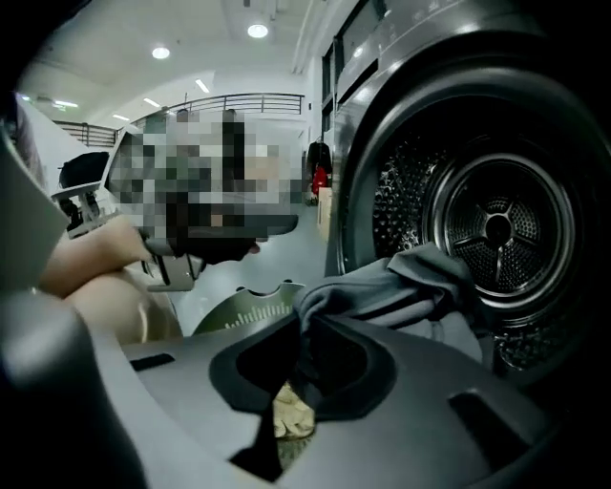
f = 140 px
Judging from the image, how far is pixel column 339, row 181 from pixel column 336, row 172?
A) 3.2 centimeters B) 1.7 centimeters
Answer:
A
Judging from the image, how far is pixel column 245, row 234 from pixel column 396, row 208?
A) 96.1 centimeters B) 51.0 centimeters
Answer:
B
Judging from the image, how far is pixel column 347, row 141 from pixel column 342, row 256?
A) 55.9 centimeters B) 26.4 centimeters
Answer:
B
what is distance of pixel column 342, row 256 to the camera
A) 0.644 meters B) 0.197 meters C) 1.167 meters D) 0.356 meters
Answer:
D
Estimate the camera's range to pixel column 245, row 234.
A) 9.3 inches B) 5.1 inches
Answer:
B
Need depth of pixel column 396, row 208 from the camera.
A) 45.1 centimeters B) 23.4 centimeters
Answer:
A
